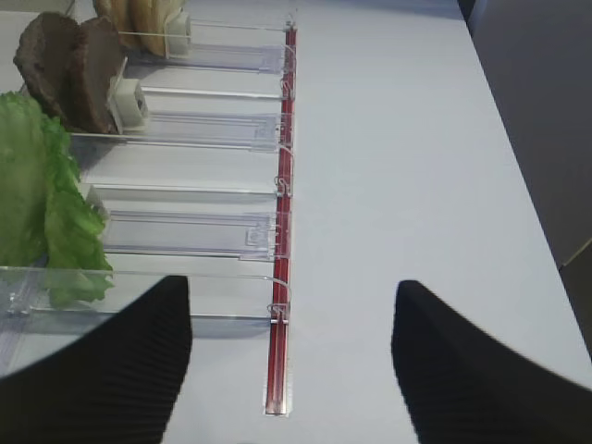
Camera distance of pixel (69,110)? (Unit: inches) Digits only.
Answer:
13.1
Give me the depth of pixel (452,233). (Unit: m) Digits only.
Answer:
0.348
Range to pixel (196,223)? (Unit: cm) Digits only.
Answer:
34.1
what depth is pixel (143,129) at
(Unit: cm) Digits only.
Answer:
39.0
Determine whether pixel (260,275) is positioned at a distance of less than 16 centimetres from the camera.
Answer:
no
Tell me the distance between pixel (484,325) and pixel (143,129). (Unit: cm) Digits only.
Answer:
30.8
